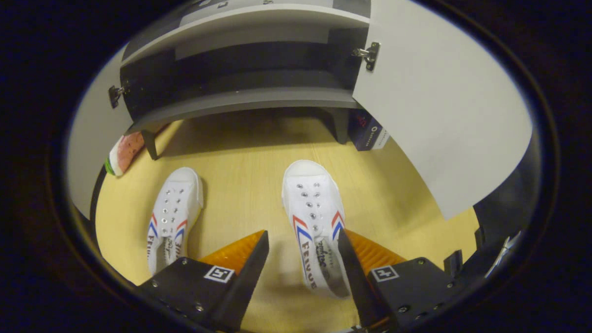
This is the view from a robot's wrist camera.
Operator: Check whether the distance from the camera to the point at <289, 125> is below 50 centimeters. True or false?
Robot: True
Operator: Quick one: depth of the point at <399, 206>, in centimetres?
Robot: 24.1
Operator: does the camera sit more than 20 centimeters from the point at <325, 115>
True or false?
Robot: True
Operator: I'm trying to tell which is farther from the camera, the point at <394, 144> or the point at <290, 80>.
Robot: point at <394, 144>
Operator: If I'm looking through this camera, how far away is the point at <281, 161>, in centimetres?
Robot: 30.4
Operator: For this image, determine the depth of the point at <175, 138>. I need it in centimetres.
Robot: 34.2
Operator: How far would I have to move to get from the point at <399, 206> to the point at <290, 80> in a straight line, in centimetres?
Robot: 38.8
